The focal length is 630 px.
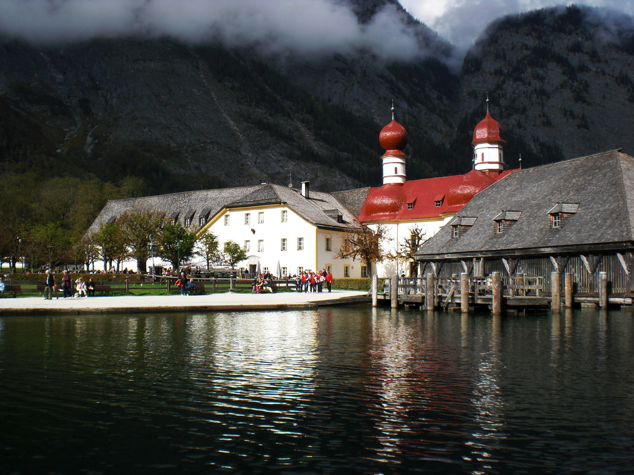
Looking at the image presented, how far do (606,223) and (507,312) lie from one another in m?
8.22

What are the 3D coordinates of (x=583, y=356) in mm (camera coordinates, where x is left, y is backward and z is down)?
(-6864, -16234, 3083)

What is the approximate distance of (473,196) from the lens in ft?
172

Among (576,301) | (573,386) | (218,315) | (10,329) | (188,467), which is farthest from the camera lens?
(576,301)

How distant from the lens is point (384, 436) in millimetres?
9180

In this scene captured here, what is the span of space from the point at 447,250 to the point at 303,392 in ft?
112

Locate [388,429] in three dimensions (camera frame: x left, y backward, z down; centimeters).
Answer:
(-108, -955, 291)

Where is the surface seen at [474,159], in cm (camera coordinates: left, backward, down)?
(-1750, -7000, -869)

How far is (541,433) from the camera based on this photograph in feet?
30.2

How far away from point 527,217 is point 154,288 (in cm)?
2689

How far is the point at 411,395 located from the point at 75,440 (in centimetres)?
587

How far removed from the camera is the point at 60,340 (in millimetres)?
19141

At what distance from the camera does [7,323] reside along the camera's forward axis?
24188mm

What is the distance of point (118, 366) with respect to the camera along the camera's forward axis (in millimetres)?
14766

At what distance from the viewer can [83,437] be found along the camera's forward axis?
9.12m

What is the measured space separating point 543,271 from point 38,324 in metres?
27.7

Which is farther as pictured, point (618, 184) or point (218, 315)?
point (618, 184)

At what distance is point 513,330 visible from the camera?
22969 mm

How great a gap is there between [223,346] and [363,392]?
7023 mm

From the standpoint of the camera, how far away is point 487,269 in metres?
41.5

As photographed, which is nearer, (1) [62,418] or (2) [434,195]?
(1) [62,418]

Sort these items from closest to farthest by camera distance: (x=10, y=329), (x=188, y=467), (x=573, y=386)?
(x=188, y=467) → (x=573, y=386) → (x=10, y=329)

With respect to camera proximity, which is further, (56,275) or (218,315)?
(56,275)
